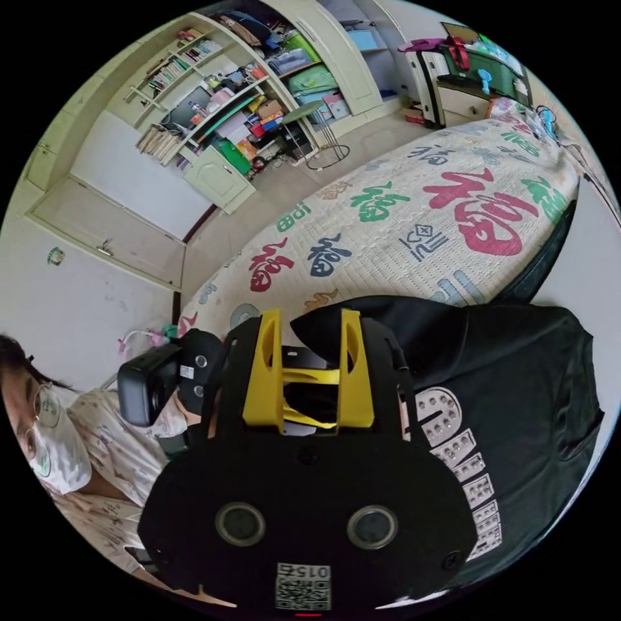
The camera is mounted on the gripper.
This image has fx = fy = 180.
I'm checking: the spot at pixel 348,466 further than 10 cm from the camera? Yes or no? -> no
